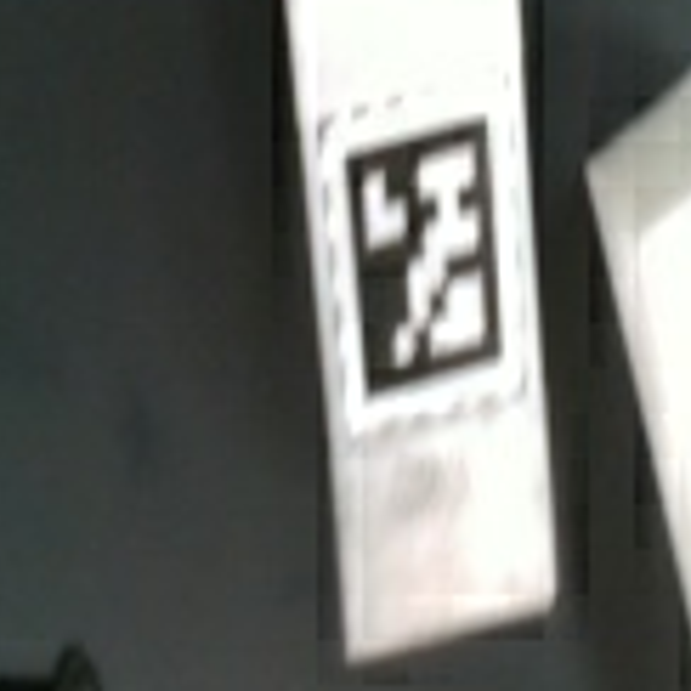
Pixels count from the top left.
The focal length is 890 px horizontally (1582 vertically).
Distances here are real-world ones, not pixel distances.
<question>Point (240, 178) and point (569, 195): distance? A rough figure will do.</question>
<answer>5 cm</answer>
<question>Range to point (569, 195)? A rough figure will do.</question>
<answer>15 cm</answer>
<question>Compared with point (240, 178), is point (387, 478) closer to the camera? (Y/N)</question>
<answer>Y</answer>
